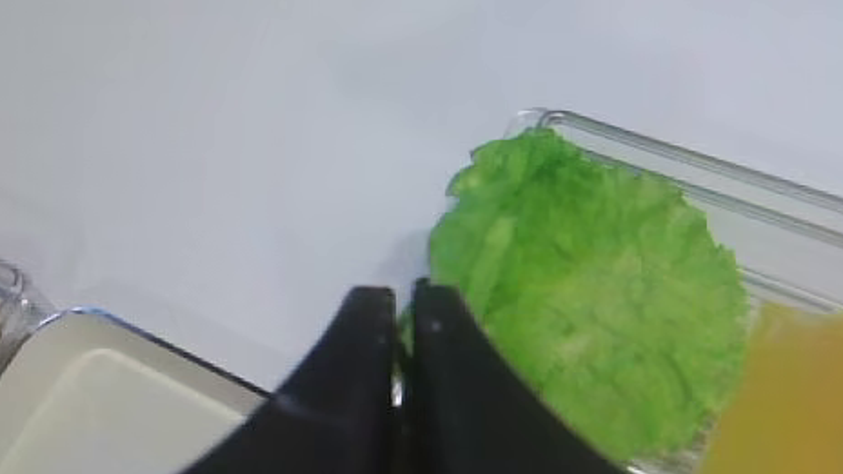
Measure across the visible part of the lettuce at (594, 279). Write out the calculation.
True span ≈ 12.9 cm
Opposite edges: (473, 158), (721, 406)
Span in pixels = √((721 - 473)² + (406 - 158)²) = 351 px
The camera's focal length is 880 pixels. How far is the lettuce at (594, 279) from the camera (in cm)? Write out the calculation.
Depth = focal length · true span / span in pixels = 880 · 12.9 / 351 = 32.3 cm
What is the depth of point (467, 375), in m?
0.091
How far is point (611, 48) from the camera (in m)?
0.443
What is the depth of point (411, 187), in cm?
42.4
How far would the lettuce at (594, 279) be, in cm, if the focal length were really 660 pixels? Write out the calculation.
Depth = focal length · true span / span in pixels = 660 · 12.9 / 351 = 24.3 cm
